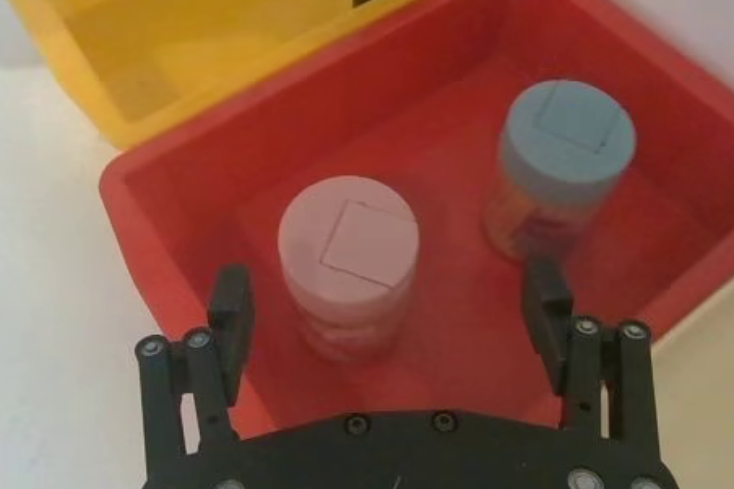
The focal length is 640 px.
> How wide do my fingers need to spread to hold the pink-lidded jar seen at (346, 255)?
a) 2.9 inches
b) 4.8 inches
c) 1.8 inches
c)
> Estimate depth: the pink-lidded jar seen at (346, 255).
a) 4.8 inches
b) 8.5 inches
b)
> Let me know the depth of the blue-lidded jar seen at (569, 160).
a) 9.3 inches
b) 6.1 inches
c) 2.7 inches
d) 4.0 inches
a)
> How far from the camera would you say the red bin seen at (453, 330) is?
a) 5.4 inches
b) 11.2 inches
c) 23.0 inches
b)
